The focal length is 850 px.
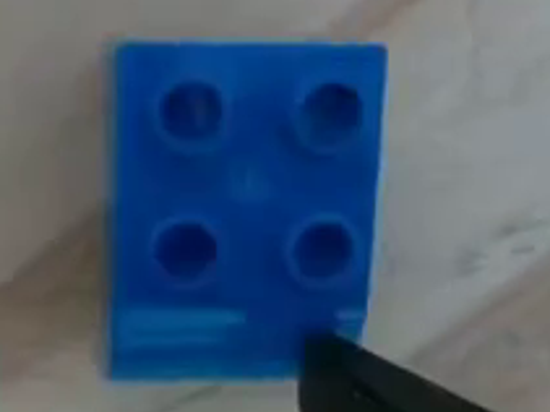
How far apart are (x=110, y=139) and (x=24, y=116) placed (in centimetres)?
1.2

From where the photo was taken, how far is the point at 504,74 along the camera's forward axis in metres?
0.130

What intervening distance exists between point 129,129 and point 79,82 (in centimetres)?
2.0

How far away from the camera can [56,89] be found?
0.111 metres

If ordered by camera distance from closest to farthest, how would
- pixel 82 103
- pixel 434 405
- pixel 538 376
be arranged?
pixel 434 405 < pixel 82 103 < pixel 538 376

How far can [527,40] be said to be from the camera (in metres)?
0.130

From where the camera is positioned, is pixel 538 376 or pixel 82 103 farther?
pixel 538 376

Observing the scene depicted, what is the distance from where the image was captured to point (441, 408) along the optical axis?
0.088 meters

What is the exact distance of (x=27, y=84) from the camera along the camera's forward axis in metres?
0.110

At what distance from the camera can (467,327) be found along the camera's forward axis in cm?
13.6

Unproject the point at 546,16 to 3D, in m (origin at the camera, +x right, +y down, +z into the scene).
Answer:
(0.036, -0.026, 0.130)

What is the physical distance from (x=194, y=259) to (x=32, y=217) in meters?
0.026

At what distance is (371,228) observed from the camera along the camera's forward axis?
10.7 centimetres

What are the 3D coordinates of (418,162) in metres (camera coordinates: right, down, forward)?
(0.019, -0.006, 0.129)

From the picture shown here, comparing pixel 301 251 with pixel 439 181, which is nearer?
pixel 301 251

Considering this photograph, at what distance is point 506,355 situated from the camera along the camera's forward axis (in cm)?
13.9

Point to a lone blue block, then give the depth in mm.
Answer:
[246,207], 102 mm

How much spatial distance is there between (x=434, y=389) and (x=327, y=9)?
0.054m
